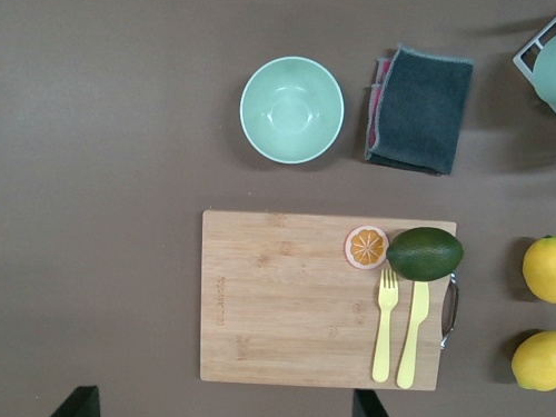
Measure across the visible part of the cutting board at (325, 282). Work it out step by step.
Physical size ~ 23.9 cm
Edges: (321, 386), (329, 215)
Size in the image = sqrt((329 - 321)**2 + (386 - 215)**2) = 171 px
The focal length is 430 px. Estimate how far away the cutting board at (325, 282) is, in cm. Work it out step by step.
Depth = focal length * physical size / size in the image = 430 * 23.9 / 171 = 60.1 cm
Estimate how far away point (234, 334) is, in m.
0.588
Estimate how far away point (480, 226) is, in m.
0.567
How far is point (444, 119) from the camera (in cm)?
52.8
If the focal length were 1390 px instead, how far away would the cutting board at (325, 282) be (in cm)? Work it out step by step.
Depth = focal length * physical size / size in the image = 1390 * 23.9 / 171 = 194.3 cm
